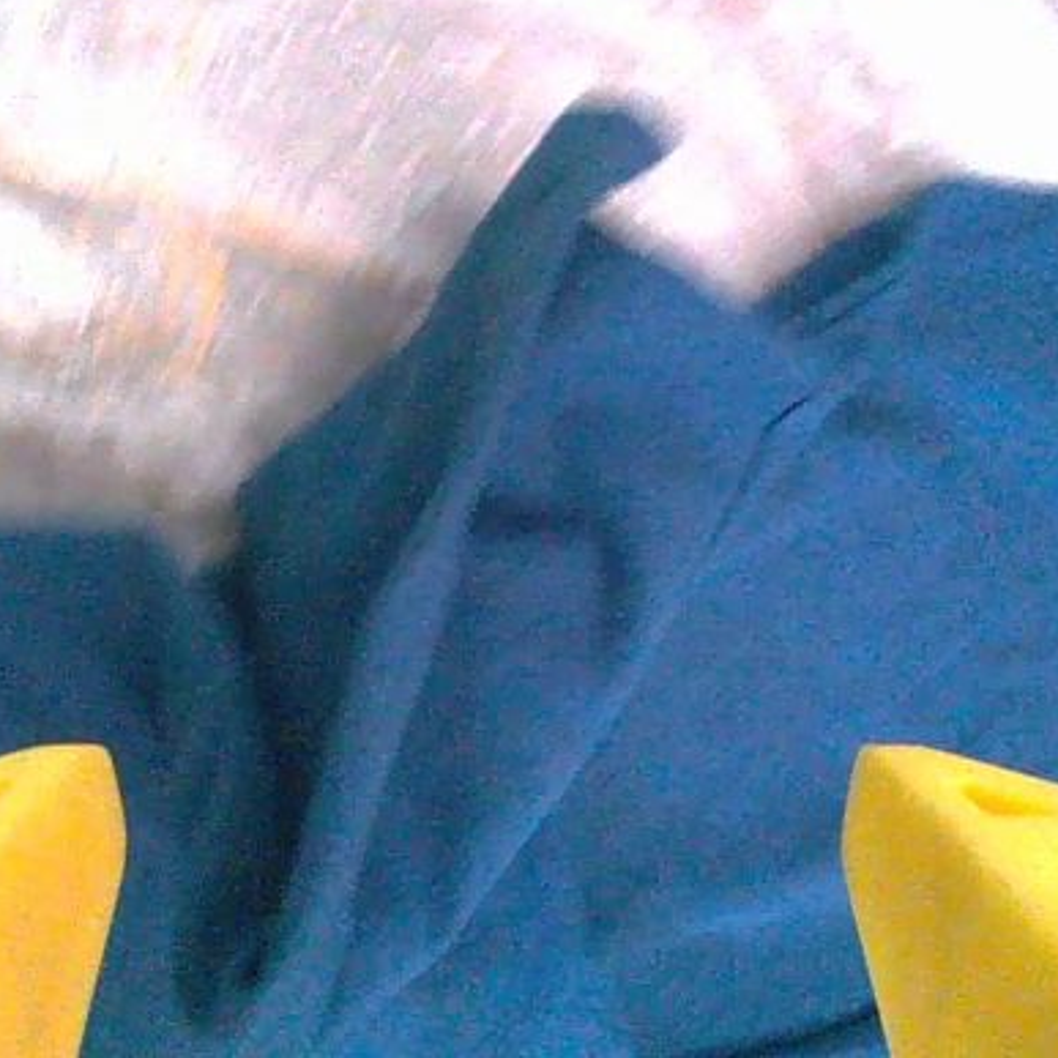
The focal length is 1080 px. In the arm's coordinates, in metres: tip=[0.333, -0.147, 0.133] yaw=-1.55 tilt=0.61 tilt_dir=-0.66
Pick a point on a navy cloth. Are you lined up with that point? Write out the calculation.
Navy cloth: at (487, 755)
Going straight down, the gripper lands at: (251, 616)
Gap right in the picture ≈ 0.041 m
Gap up in the picture ≈ -0.027 m
Picture right, in the arm's axes = (cos(yaw), sin(yaw)) = (cos(-1.55), sin(-1.55)) = (0.021, -1.000)
Picture up, in the arm's axes = (-sin(yaw), cos(yaw)) = (1.000, 0.021)
Move = gap right × picture right + gap up × picture up = 0.041 × (0.021, -1.000) + (-0.027) × (1.000, 0.021) = (-0.026, -0.042) m
New position = tip + move = (0.333, -0.147) + (-0.026, -0.042) = (0.307, -0.189) m
Distance to move = √((-0.026)² + (-0.042)²) = 0.049 m
Lined up (within 0.02 m)? 0.049 ≥ 0.02, so no
